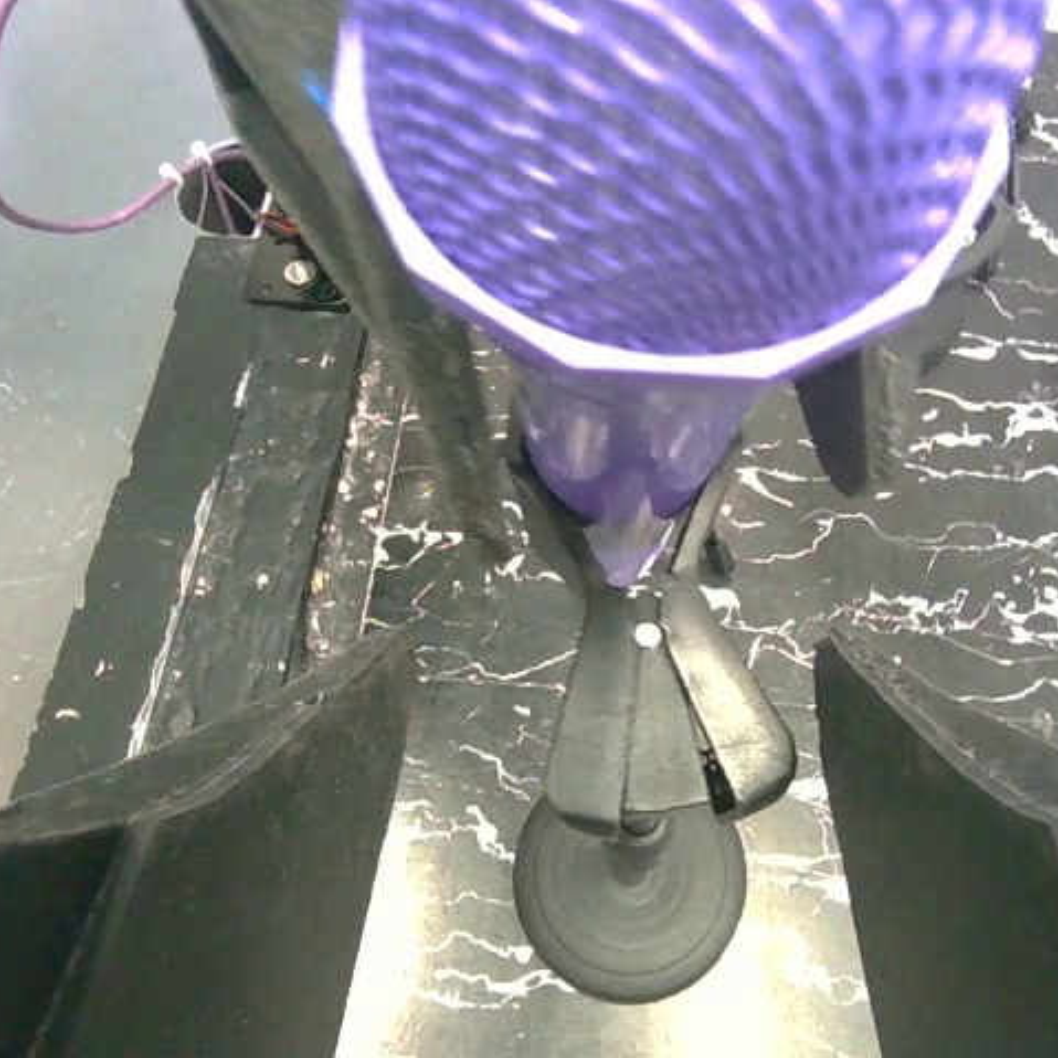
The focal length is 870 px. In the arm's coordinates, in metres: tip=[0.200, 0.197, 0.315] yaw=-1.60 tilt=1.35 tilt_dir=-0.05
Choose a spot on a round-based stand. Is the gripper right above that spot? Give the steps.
Round-based stand: pixel (630, 915)
Spot straight below the gripper: (579, 870)
Gap right in the picture ≈ 0.025 m
Gap up in the picture ≈ -0.020 m
Picture right, in the arm's axes = (cos(yaw), sin(yaw)) = (cos(-1.60), sin(-1.60)) = (-0.029, -1.000)
Picture up, in the arm's axes = (-sin(yaw), cos(yaw)) = (1.000, -0.029)
Move = gap right × picture right + gap up × picture up = 0.025 × (-0.029, -1.000) + (-0.020) × (1.000, -0.029) = (-0.021, -0.024) m
Target = tip + move = (0.200, 0.197) + (-0.021, -0.024) = (0.179, 0.173) m
Length of the move = √((-0.021)² + (-0.024)²) = 0.032 m
Lined up (within 0.02 m)? 0.032 ≥ 0.02, so no
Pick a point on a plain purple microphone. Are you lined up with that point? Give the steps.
Plain purple microphone: pixel (679, 197)
Spot straight below the gripper: (579, 870)
Gap right in the picture ≈ -0.001 m
Gap up in the picture ≈ -0.009 m (measured parallel to the ground, though from here the point appears above the landing spot)
Picture right, in the arm's axes = (cos(yaw), sin(yaw)) = (cos(-1.60), sin(-1.60)) = (-0.029, -1.000)
Picture up, in the arm's axes = (-sin(yaw), cos(yaw)) = (1.000, -0.029)
Move = gap right × picture right + gap up × picture up = -0.001 × (-0.029, -1.000) + (-0.009) × (1.000, -0.029) = (-0.009, 0.001) m
Target = tip + move = (0.200, 0.197) + (-0.009, 0.001) = (0.191, 0.198) m
Length of the move = √((-0.009)² + 0.001²) = 0.009 m
Lined up (within 0.02 m)? 0.009 < 0.02, so yes
